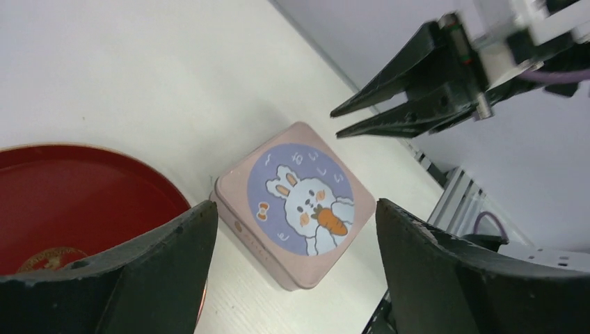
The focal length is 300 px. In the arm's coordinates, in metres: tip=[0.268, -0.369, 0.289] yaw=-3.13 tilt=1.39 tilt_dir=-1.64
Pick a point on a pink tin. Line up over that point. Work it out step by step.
Pink tin: at (296, 204)
Spot straight below the gripper: (210, 281)
Offset right in the image ~ 0.091 m
Offset up in the image ~ 0.093 m
Image right, in the arm's axes = (cos(yaw), sin(yaw)) = (cos(-3.13), sin(-3.13)) = (-1.000, -0.012)
Image up, in the arm's axes = (-sin(yaw), cos(yaw)) = (0.012, -1.000)
Move = offset right * image right + offset up * image up = 0.091 * (-1.000, -0.012) + 0.093 * (0.012, -1.000) = (-0.090, -0.094) m
Goal = tip + move = (0.268, -0.369) + (-0.090, -0.094) = (0.178, -0.463) m
Length of the move = sqrt((-0.090)**2 + (-0.094)**2) = 0.130 m
Lined up to begin with (within 0.02 m)? 0.130 >= 0.02, so no
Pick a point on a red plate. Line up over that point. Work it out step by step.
Red plate: at (85, 198)
Spot straight below the gripper: (210, 281)
Offset right in the image ~ -0.158 m
Offset up in the image ~ 0.083 m
Image right, in the arm's axes = (cos(yaw), sin(yaw)) = (cos(-3.13), sin(-3.13)) = (-1.000, -0.012)
Image up, in the arm's axes = (-sin(yaw), cos(yaw)) = (0.012, -1.000)
Move = offset right * image right + offset up * image up = -0.158 * (-1.000, -0.012) + 0.083 * (0.012, -1.000) = (0.159, -0.081) m
Goal = tip + move = (0.268, -0.369) + (0.159, -0.081) = (0.427, -0.450) m
Length of the move = sqrt(0.159**2 + (-0.081)**2) = 0.178 m
Lined up to begin with (within 0.02 m)? 0.178 >= 0.02, so no
